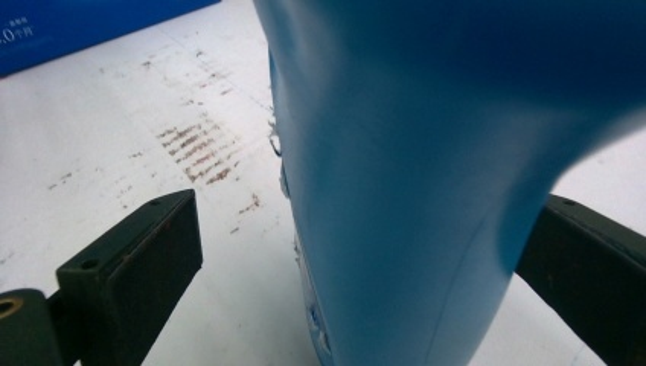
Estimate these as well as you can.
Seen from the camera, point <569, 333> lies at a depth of 14 cm.
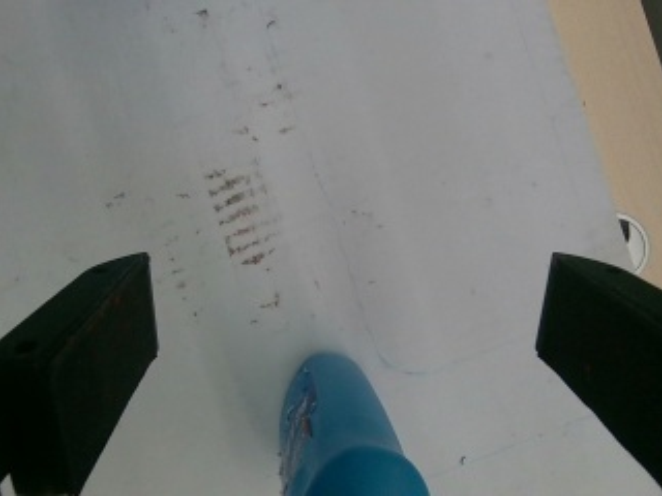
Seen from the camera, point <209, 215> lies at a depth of 32 cm.
